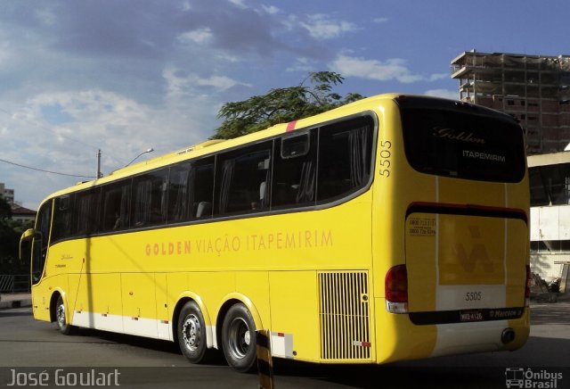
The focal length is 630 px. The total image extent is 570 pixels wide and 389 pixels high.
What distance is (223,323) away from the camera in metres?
9.38

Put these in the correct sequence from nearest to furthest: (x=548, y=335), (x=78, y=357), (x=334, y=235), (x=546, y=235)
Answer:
(x=334, y=235)
(x=78, y=357)
(x=548, y=335)
(x=546, y=235)

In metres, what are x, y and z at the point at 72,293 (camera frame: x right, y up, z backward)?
(-4.78, -2.23, -14.28)

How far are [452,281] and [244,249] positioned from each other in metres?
3.00

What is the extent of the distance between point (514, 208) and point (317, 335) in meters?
2.98

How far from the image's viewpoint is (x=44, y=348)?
12117 millimetres

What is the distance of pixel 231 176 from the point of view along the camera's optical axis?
949 cm

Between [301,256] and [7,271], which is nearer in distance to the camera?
[301,256]

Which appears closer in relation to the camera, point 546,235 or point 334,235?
point 334,235

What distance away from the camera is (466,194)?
24.7ft

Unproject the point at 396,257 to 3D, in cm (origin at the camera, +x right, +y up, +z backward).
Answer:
(121, -68, -686)

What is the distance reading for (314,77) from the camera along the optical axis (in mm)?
19797

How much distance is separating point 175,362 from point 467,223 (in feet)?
17.4

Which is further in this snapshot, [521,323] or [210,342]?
[210,342]

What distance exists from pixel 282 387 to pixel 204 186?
139 inches

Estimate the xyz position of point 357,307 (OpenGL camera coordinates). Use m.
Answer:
(0.81, -1.25, -7.04)

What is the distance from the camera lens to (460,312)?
7301 mm

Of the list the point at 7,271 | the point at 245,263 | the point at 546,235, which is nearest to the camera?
the point at 245,263

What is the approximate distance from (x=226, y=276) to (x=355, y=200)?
9.48 ft

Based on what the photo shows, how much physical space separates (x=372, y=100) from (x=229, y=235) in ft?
10.2

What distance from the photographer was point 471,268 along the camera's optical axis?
295 inches

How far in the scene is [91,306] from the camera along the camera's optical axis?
1340 cm

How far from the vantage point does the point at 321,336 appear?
24.2 feet
